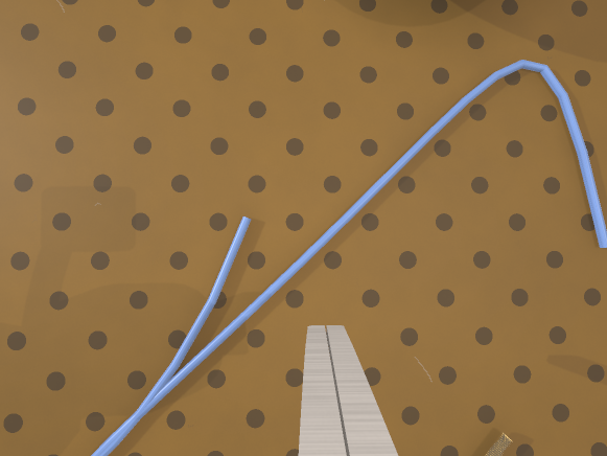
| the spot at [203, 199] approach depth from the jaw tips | 7.2cm |
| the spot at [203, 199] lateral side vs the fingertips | left |
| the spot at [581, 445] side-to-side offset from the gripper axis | 15.2cm to the right |
